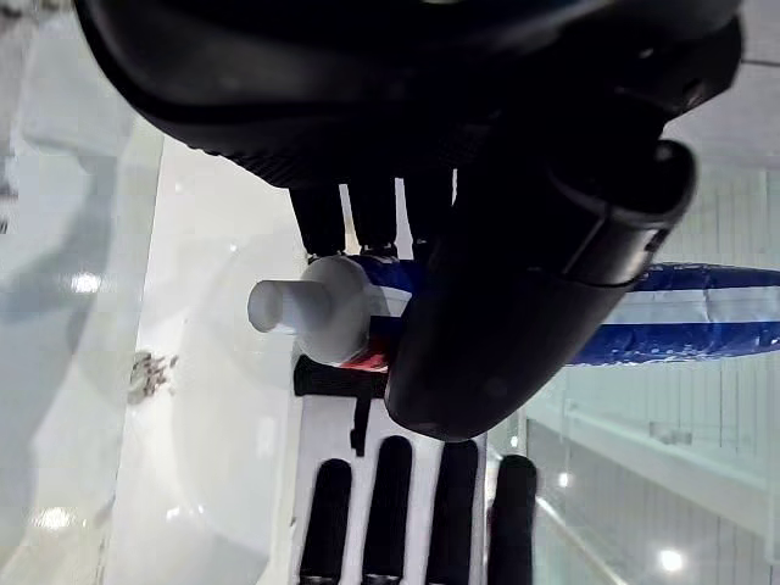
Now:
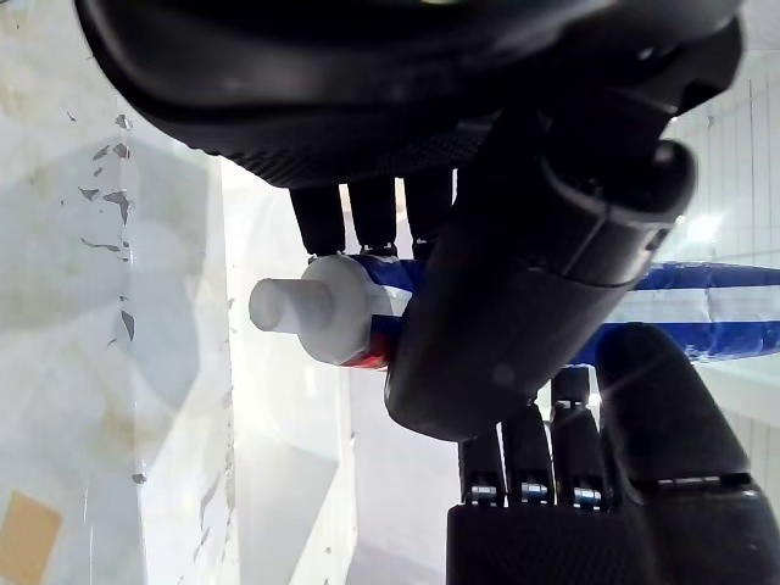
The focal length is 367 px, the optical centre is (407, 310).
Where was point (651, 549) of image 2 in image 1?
on the gripper
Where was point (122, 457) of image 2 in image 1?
out of view
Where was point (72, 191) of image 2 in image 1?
out of view
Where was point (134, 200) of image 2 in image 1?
[0, 252]
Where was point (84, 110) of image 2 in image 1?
out of view
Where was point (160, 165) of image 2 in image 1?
[46, 213]
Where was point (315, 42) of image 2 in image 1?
on the gripper
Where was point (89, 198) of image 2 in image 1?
out of view
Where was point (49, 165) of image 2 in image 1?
out of view
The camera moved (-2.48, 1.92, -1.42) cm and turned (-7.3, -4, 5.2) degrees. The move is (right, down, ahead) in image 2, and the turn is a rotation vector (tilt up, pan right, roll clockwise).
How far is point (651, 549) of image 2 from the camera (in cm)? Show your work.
Same point in image 1: it moves with the camera, so can't triangulate
Estimated depth ≈ 6.8 cm
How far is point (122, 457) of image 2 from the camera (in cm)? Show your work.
Same point in image 1: out of view, so can't triangulate
Estimated depth ≈ 14.1 cm
